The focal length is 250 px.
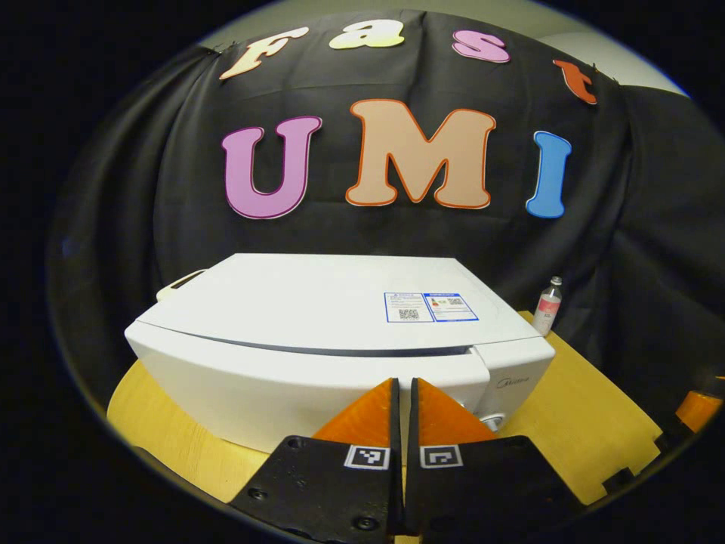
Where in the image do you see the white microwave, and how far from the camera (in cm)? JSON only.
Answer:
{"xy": [316, 317], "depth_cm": 19.1}

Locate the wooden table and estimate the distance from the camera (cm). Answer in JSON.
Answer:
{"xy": [572, 408], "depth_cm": 23.3}

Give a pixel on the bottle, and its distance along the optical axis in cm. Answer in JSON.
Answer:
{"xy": [547, 305], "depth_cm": 42.9}

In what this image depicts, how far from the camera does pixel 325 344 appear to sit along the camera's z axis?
0.516 ft

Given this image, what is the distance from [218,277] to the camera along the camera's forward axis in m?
0.266

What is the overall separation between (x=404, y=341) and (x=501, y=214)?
543 mm

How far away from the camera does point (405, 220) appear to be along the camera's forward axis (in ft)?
1.877

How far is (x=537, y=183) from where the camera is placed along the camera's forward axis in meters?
0.489

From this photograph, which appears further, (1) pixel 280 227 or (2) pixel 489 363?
(1) pixel 280 227

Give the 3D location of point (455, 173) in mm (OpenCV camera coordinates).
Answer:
(215, -277, 513)

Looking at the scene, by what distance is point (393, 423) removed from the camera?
87 mm

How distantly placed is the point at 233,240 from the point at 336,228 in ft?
1.078

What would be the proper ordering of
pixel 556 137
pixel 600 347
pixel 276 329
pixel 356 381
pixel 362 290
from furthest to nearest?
pixel 600 347, pixel 556 137, pixel 362 290, pixel 276 329, pixel 356 381

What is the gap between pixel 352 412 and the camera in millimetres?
97

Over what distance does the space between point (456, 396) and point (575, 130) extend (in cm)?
90.5

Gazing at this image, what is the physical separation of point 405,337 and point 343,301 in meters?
0.074

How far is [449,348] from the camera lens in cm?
15.3

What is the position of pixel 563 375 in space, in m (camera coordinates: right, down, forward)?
(0.401, 0.246, 0.325)

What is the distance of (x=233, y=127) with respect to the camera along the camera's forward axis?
513 mm

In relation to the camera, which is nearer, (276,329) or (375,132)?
(276,329)
